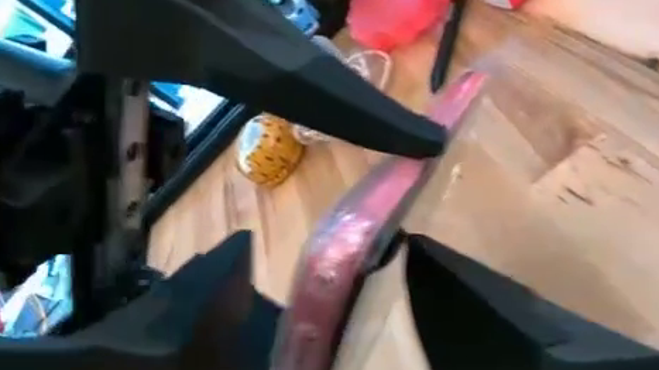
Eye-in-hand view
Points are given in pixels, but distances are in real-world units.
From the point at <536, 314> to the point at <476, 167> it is twenty-three centimetres.
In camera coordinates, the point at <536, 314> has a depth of seven centimetres.
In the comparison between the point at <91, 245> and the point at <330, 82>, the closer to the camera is the point at <330, 82>.
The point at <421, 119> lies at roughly eleven centimetres from the camera.
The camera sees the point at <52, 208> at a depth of twelve centimetres.
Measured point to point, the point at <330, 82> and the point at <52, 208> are eight centimetres apart.
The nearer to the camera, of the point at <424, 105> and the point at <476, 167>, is the point at <476, 167>.
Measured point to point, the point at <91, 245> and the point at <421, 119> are eleven centimetres apart.
